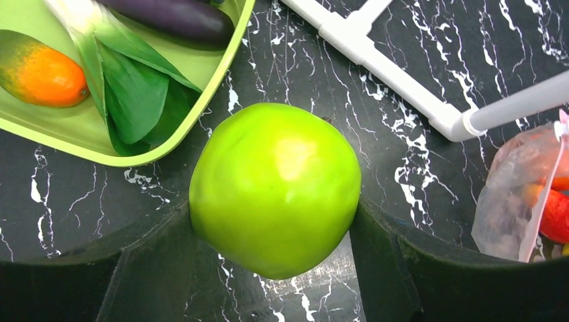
the apple width across = 7.0 cm.
